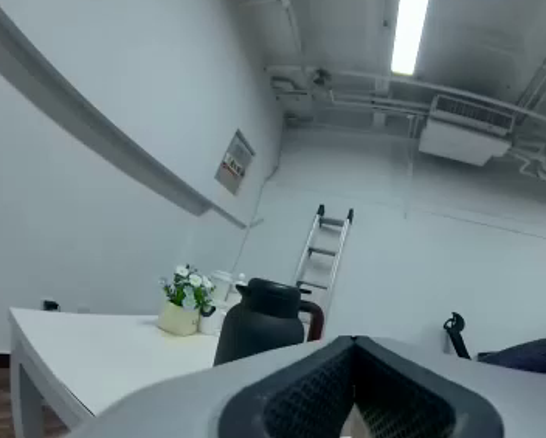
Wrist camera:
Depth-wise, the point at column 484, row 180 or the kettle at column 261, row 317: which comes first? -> The kettle at column 261, row 317
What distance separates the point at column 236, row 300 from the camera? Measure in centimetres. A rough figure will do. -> 98 centimetres
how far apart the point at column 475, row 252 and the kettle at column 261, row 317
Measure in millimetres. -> 2820 millimetres
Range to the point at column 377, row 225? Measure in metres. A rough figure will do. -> 2.50 metres
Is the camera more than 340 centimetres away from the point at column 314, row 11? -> No
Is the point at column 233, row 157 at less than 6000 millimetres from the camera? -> Yes
